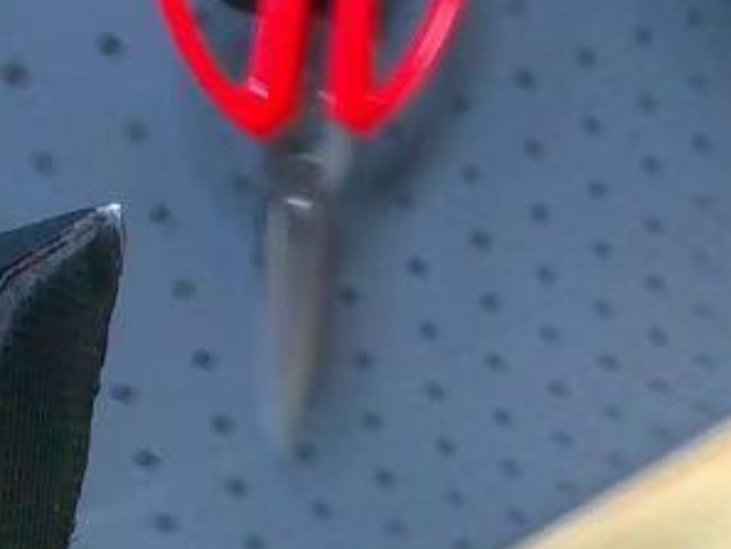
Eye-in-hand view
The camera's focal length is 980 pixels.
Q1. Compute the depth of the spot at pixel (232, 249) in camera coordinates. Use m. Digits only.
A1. 0.279

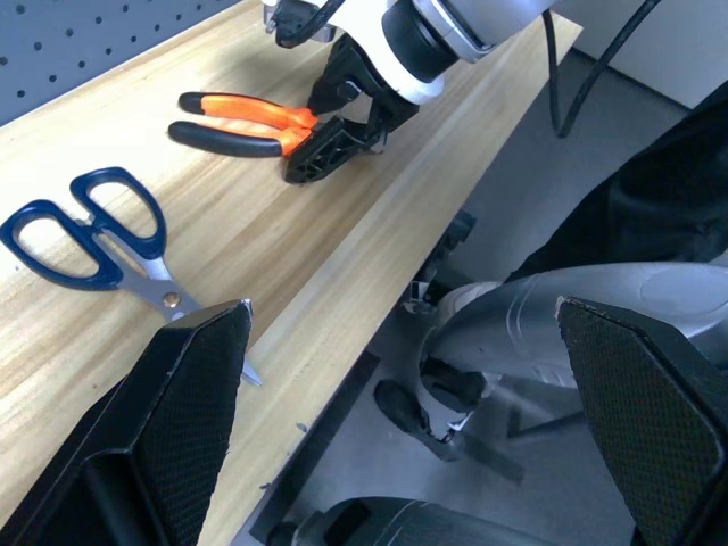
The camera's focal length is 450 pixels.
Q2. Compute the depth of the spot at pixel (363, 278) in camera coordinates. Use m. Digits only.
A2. 0.297

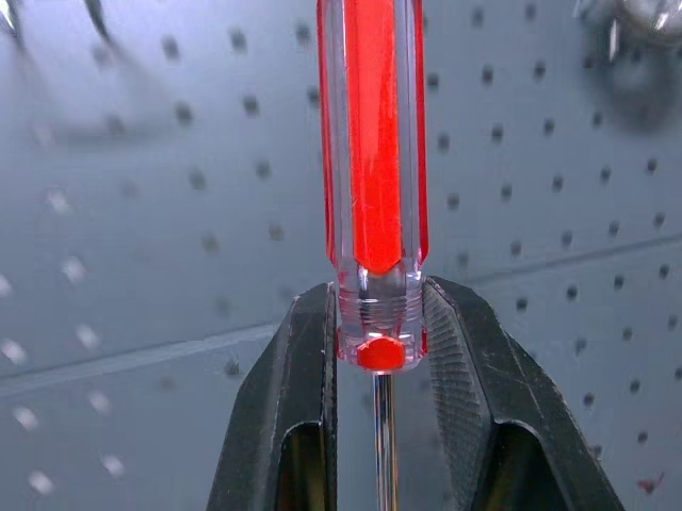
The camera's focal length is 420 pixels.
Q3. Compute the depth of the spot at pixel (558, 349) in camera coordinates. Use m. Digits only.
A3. 0.190

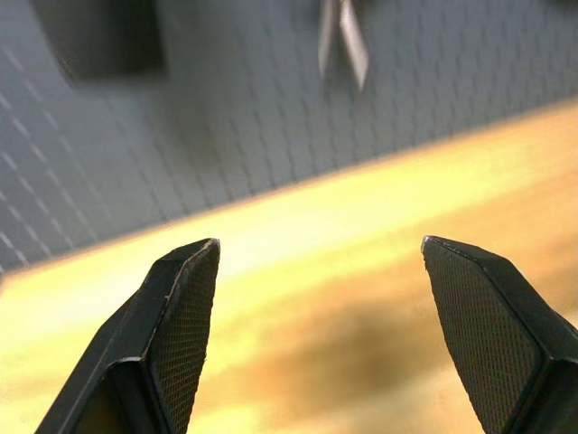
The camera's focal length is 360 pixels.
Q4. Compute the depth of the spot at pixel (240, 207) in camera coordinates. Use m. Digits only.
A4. 0.394

